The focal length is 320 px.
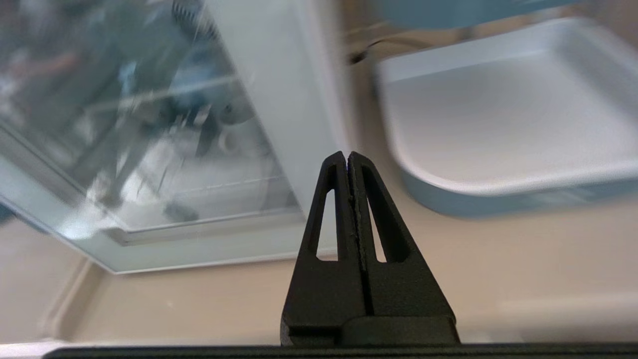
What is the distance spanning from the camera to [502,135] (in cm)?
49.9

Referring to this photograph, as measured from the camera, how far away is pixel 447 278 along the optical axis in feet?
1.221

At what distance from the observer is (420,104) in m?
0.588

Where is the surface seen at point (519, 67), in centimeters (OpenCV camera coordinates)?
(36.8, -20.6, 59.2)

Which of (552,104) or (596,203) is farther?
(552,104)

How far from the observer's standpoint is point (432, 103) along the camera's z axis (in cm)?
58.2

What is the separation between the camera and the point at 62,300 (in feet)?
1.486

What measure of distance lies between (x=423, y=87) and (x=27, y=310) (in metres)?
0.756

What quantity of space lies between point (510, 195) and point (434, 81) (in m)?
0.326

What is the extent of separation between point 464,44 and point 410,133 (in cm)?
23.6

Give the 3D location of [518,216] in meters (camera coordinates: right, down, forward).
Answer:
(0.247, 0.046, 0.400)

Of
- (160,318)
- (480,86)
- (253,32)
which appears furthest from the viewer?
(480,86)

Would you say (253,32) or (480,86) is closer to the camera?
(253,32)

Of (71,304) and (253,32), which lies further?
(71,304)

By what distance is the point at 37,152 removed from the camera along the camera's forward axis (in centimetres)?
35.6

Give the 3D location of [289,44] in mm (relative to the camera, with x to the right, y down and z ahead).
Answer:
(-20, -91, 217)

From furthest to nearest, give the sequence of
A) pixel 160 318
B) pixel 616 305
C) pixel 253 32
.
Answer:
pixel 160 318 > pixel 616 305 > pixel 253 32

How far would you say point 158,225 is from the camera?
0.455m

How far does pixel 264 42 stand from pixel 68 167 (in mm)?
321

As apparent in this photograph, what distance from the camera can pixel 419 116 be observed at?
567 millimetres

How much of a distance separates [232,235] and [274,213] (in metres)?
0.059

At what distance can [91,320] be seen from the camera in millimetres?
454

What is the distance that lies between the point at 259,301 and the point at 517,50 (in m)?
0.628
